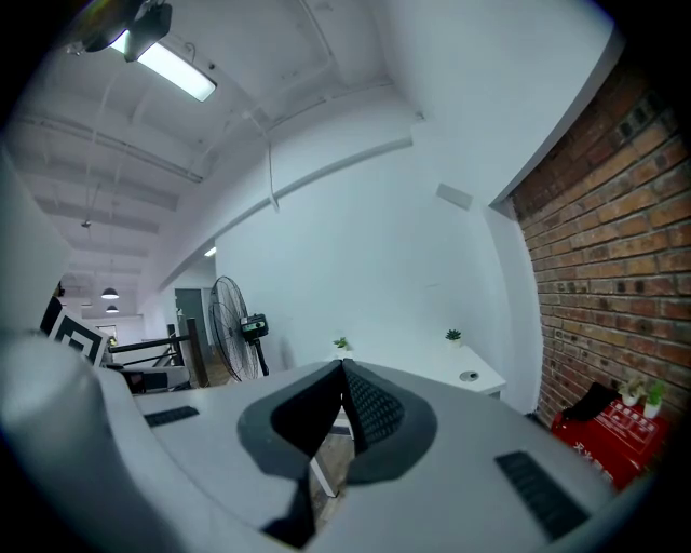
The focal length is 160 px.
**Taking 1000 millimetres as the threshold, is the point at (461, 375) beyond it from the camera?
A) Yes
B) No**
B

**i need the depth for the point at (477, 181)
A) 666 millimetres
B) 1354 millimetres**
A

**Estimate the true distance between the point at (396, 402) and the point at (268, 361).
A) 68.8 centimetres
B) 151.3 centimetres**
B

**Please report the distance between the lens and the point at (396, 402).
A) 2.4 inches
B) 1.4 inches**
A

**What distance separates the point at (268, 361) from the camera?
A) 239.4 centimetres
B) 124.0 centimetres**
B

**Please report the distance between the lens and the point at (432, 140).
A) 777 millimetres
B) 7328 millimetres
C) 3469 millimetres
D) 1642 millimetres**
A

